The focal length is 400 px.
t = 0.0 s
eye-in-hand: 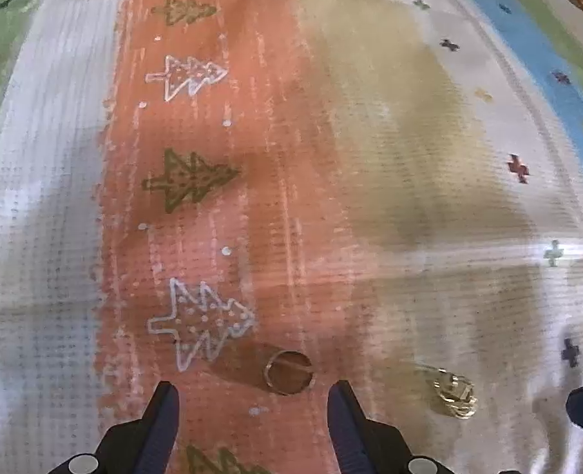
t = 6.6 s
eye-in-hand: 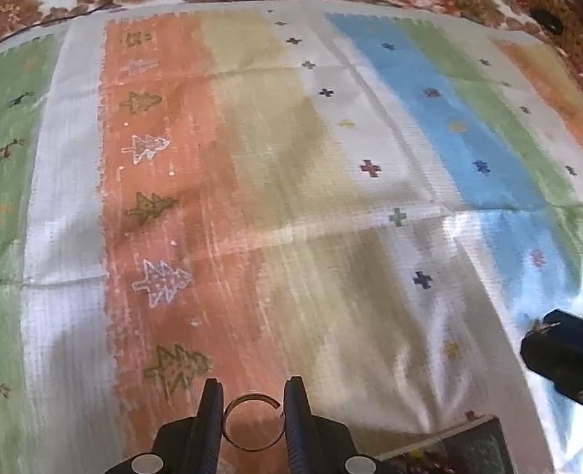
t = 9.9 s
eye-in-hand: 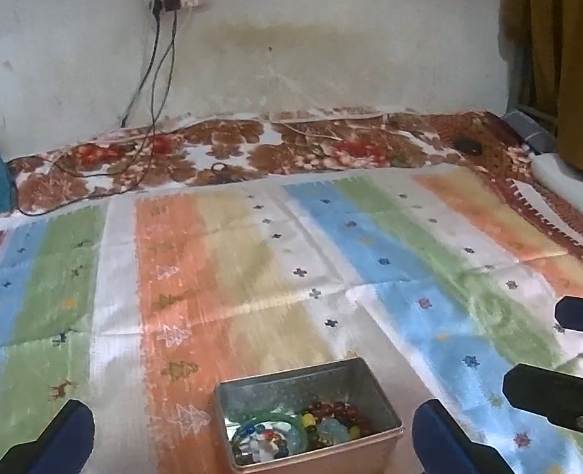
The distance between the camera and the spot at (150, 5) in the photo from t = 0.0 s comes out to 22.5 cm.
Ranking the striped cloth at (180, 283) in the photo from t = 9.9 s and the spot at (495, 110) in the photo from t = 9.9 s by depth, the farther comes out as the spot at (495, 110) in the photo from t = 9.9 s.
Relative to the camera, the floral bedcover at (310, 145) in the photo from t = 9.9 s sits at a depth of 106.1 cm.
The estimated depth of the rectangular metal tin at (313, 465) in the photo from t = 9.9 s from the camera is 26.5 cm.
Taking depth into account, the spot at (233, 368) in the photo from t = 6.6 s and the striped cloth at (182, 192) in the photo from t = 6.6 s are 15.0 cm apart.
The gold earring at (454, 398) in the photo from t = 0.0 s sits 15.6 cm from the camera.
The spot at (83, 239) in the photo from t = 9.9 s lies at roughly 64.9 cm from the camera.
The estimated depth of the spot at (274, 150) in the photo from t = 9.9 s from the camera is 102.8 cm.
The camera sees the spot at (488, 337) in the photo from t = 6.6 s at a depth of 27.7 cm.
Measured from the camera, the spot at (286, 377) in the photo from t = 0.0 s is 14.8 cm away.
